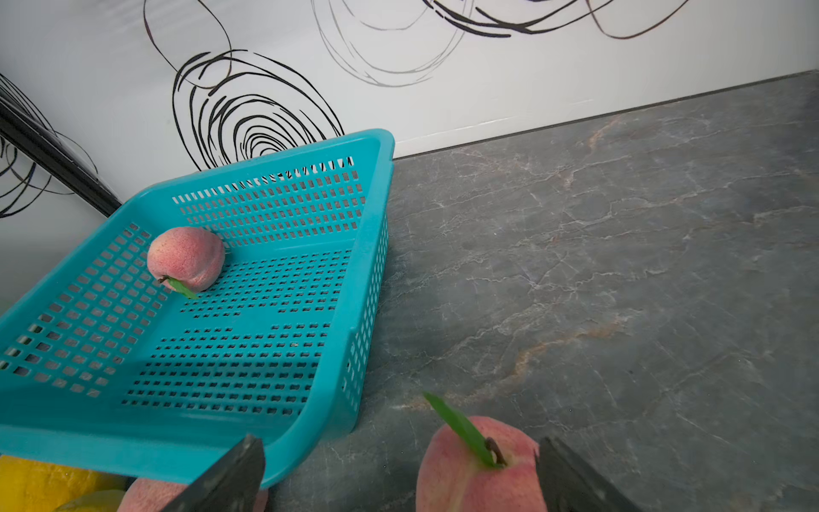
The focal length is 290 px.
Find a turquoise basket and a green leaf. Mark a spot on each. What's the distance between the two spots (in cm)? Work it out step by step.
Turquoise basket: pixel (140, 376), depth ≈ 30.9 cm
Green leaf: pixel (175, 283), depth ≈ 32.8 cm
Difference in the image plane ≈ 9.4 cm
Depth difference = 32.8 − 30.9 = 1.9 cm
Distance = √(difference in the image plane² + depth difference²) = √(9.4² + 1.9²) = 9.6 cm
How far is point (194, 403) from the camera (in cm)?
26.6
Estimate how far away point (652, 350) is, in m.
0.19
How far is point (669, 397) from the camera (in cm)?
17.3
